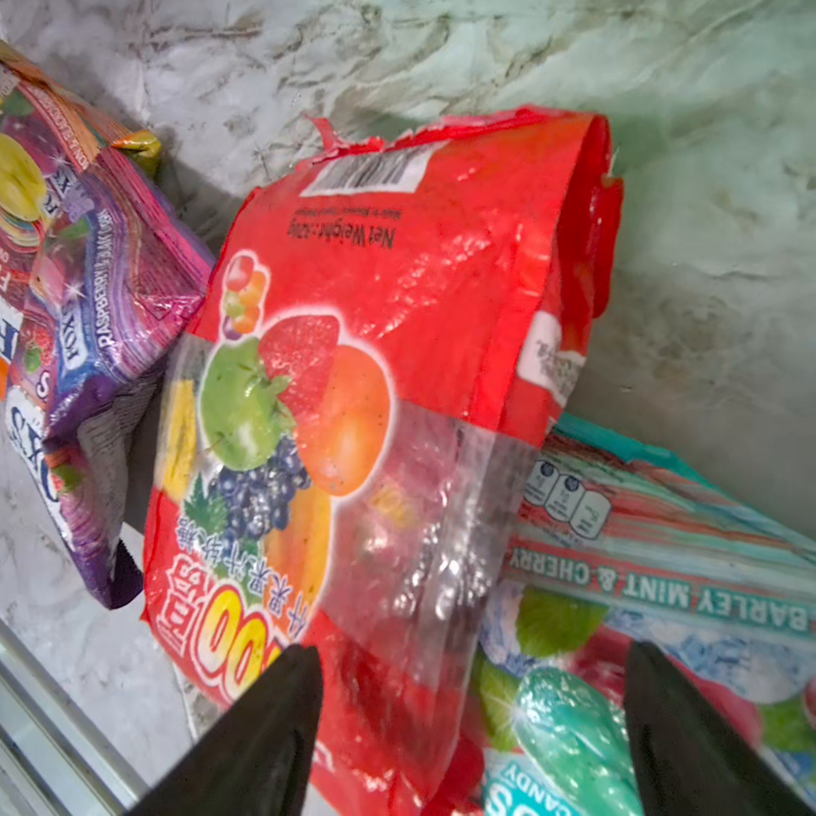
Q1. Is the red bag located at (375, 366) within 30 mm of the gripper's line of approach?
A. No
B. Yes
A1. A

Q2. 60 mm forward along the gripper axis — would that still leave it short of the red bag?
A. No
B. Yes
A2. A

